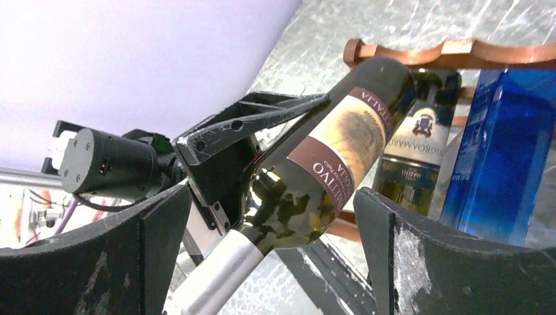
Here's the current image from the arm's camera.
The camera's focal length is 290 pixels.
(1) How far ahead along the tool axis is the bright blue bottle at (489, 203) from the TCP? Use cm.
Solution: 6.1
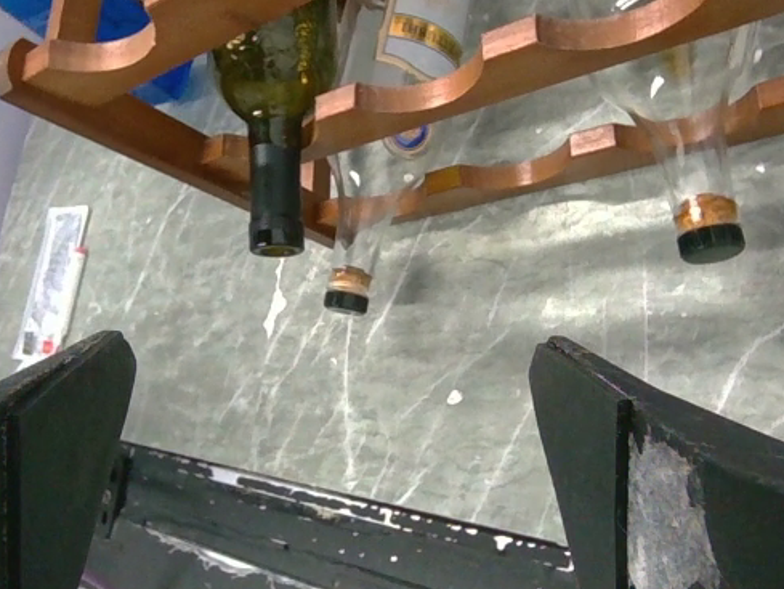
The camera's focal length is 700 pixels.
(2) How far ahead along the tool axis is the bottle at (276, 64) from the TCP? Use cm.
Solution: 23.9
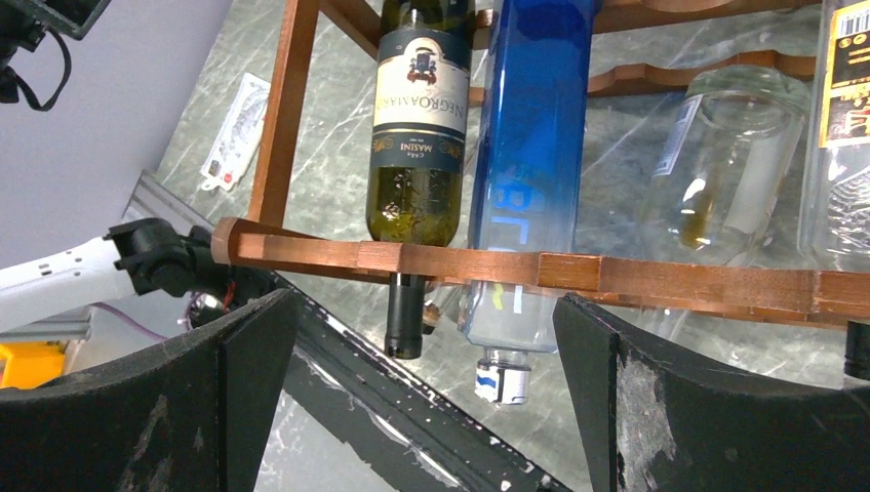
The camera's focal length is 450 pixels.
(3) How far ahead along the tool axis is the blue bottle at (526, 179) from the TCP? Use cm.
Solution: 12.2
